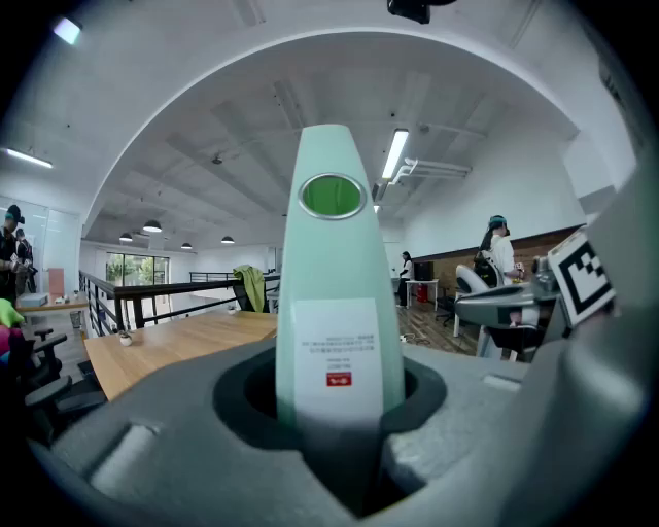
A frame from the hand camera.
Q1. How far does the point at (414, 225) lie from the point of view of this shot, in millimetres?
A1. 4885 millimetres.

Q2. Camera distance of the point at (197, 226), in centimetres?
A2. 595.5 centimetres.

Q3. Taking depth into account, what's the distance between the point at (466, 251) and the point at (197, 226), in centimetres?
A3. 963.3 centimetres.

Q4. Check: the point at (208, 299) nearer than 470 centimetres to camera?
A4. Nope.

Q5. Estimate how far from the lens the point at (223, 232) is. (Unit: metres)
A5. 6.483 metres.

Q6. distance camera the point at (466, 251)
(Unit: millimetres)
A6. 2507 millimetres.

